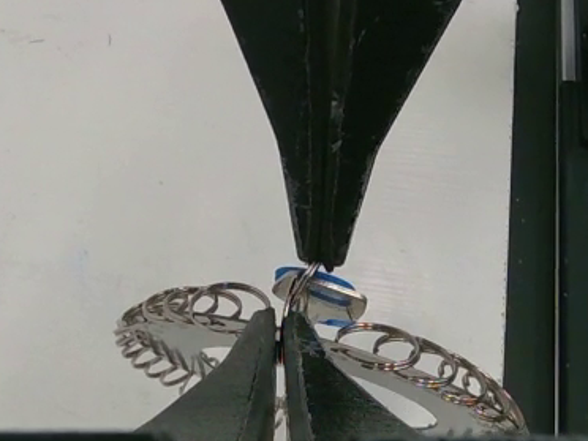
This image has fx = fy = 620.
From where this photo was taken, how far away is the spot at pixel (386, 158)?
Roughly 47.6 centimetres from the viewpoint.

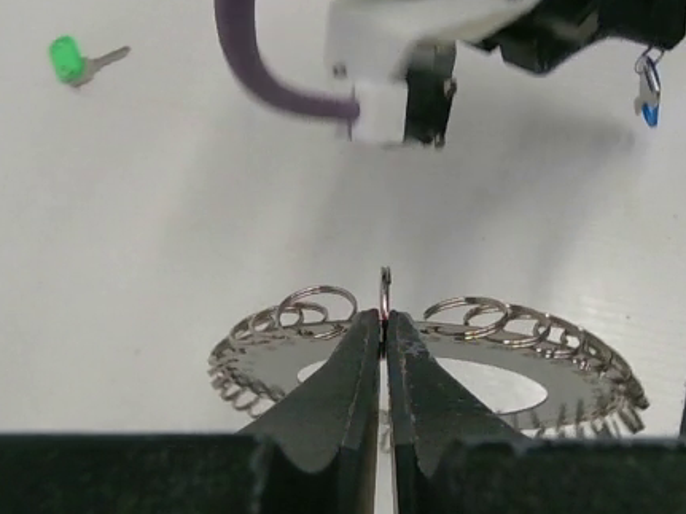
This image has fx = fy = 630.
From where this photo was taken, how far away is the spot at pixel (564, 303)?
Roughly 33.3 centimetres from the viewpoint.

